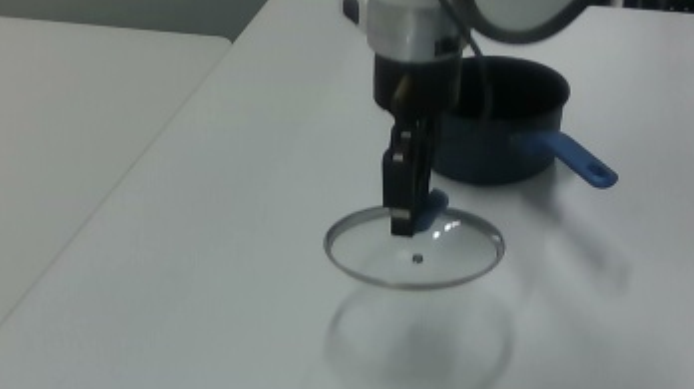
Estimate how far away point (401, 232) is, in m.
1.113
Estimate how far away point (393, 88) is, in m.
1.035
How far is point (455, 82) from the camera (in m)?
1.038
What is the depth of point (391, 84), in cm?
103.5
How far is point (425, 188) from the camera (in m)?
1.155
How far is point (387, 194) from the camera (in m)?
1.069
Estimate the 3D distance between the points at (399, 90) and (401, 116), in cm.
2.4
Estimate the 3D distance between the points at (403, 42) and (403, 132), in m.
0.088
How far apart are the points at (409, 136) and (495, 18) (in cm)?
19.0
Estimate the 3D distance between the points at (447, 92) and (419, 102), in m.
0.026
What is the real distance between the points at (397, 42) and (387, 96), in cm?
5.6
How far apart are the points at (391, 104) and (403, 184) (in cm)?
6.9
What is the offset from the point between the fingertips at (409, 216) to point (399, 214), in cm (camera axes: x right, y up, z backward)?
-1.7, -0.2, 4.5
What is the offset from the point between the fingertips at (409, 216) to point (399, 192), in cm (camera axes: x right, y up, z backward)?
-1.9, 1.6, 6.3
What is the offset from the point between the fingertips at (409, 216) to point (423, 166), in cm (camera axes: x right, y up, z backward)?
0.1, 3.8, 7.0
